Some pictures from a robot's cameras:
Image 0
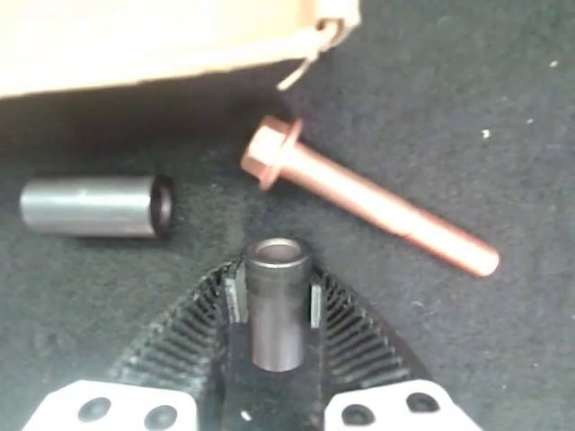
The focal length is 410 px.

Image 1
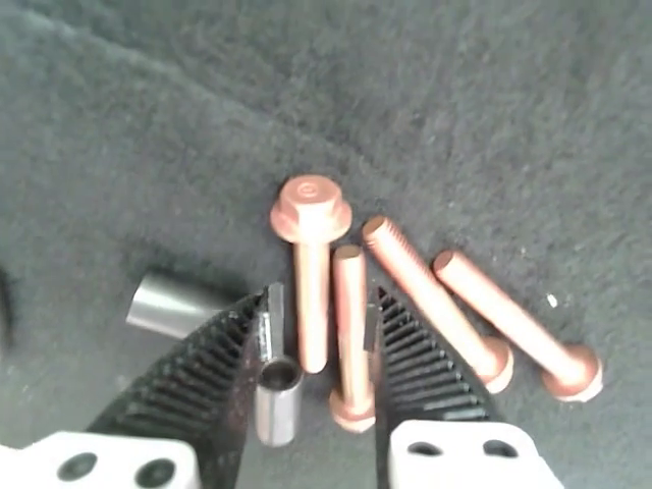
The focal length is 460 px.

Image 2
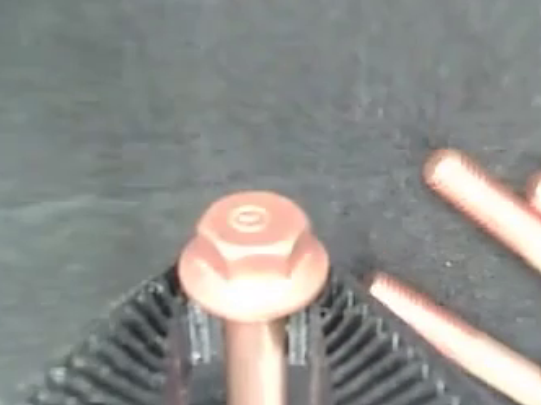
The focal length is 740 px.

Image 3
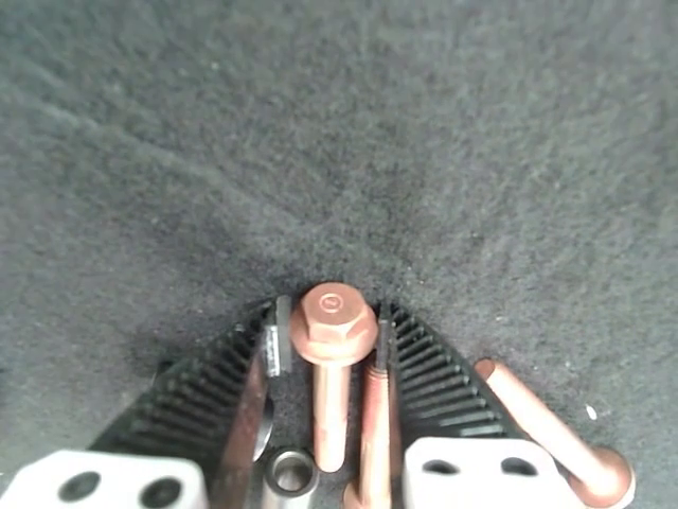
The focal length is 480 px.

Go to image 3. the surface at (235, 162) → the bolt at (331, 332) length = 4.7 centimetres.
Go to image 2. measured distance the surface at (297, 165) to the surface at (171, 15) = 3.8 centimetres.
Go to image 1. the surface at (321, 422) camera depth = 17.6 centimetres.
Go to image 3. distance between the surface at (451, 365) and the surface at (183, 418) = 5.4 centimetres.
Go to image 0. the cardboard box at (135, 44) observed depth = 11.3 centimetres.
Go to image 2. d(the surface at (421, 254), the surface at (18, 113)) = 8.6 centimetres.
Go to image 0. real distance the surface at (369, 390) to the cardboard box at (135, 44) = 10.5 centimetres.
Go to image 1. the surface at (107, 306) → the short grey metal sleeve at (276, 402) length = 6.3 centimetres.
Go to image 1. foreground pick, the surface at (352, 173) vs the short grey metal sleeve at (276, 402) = The surface at (352, 173).
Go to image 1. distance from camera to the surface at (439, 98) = 10.6 centimetres.
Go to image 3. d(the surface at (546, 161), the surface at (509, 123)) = 1.3 centimetres.
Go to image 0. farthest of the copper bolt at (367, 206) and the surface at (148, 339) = The copper bolt at (367, 206).
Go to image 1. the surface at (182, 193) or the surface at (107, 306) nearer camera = The surface at (182, 193).
